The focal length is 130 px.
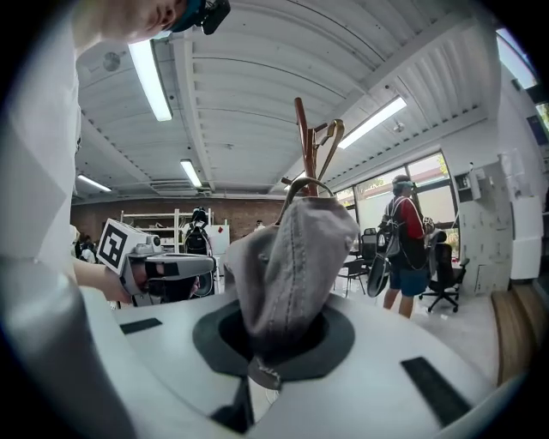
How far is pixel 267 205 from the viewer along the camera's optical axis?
482.4cm

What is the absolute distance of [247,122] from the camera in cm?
173.9

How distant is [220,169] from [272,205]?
2344 mm

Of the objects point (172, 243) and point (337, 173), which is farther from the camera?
point (337, 173)

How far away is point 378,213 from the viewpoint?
115.40 inches

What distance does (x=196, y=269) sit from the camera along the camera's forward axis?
0.549ft

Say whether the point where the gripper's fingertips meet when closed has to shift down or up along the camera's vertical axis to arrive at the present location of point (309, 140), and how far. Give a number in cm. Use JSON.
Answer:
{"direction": "up", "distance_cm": 29.5}

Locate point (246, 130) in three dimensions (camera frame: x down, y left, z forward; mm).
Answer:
(-1510, 526, 1923)

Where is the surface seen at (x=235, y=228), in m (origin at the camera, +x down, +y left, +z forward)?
(0.311, 1.454, 4.349)

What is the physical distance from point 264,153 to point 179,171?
2.338 meters

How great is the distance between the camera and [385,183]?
2.731 m

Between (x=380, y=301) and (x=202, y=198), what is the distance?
535.5 centimetres

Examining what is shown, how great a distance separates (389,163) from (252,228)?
447.7cm

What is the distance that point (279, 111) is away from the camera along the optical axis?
1.588 meters

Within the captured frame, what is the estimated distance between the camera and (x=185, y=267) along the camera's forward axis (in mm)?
157

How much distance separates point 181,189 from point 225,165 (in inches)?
67.10

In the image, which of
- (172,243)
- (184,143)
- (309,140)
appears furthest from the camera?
(172,243)

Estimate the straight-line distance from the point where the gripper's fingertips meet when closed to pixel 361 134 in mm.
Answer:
2261

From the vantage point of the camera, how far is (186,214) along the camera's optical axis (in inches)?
137.53

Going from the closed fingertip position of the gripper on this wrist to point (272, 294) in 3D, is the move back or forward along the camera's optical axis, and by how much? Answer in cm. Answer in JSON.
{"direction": "back", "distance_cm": 2.0}

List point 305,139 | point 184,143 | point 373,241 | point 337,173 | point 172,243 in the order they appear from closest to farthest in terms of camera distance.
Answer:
1. point 305,139
2. point 184,143
3. point 373,241
4. point 172,243
5. point 337,173

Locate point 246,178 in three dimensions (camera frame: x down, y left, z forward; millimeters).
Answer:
(-1260, 956, 3847)

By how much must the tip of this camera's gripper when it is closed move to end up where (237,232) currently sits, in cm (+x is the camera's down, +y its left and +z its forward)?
(40.6, 138.7, 424.1)

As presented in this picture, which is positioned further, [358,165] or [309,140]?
[358,165]

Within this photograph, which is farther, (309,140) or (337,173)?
(337,173)

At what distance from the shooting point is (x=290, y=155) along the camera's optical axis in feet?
9.098

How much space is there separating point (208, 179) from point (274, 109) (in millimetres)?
2496
